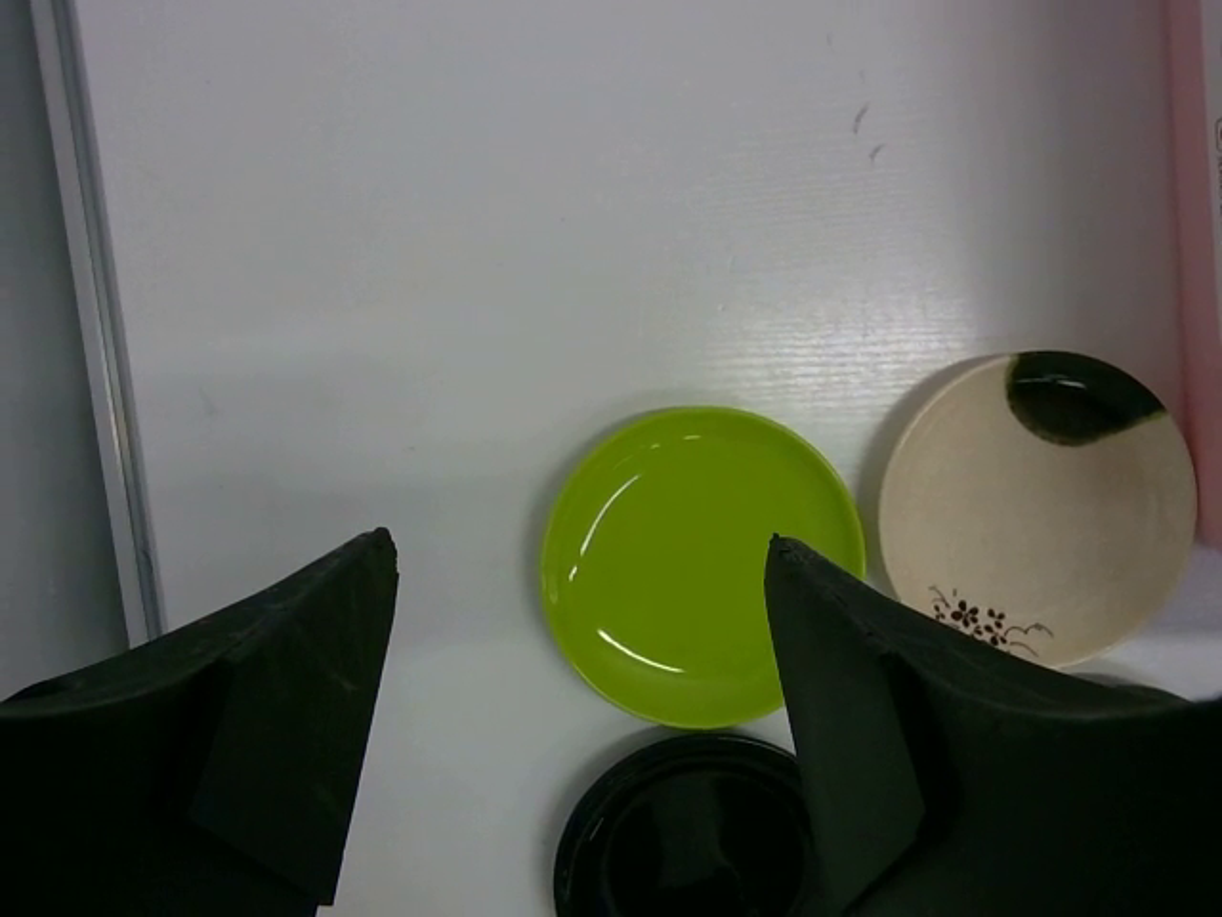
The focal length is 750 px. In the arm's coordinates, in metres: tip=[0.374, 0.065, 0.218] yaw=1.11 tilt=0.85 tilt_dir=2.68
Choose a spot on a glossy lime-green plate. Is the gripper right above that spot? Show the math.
Glossy lime-green plate: at (669, 514)
Going straight down, the gripper lands at: (602, 489)
Gap right in the image ≈ 0.031 m
Gap up in the image ≈ -0.013 m
Image right, in the arm's axes = (cos(yaw), sin(yaw)) = (cos(1.11), sin(1.11)) = (0.445, 0.896)
Image up, in the arm's axes = (-sin(yaw), cos(yaw)) = (-0.896, 0.445)
Move = gap right * image right + gap up * image up = 0.031 * (0.445, 0.896) + (-0.013) * (-0.896, 0.445) = (0.025, 0.022) m
New position = tip + move = (0.374, 0.065) + (0.025, 0.022) = (0.399, 0.087) m
Distance to move = sqrt(0.025^2 + 0.022^2) = 0.033 m
Lined up (within 0.02 m)? 0.033 >= 0.02, so no
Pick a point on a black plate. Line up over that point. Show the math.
Black plate: at (694, 826)
Going straight down, the gripper lands at: (602, 489)
Gap right in the image ≈ 0.043 m
Gap up in the image ≈ -0.166 m
Image right, in the arm's axes = (cos(yaw), sin(yaw)) = (cos(1.11), sin(1.11)) = (0.445, 0.896)
Image up, in the arm's axes = (-sin(yaw), cos(yaw)) = (-0.896, 0.445)
Move = gap right * image right + gap up * image up = 0.043 * (0.445, 0.896) + (-0.166) * (-0.896, 0.445) = (0.168, -0.035) m
New position = tip + move = (0.374, 0.065) + (0.168, -0.035) = (0.542, 0.030) m
Distance to move = sqrt(0.168^2 + (-0.035)^2) = 0.172 m
Lined up already (within 0.02 m)? 0.172 >= 0.02, so no
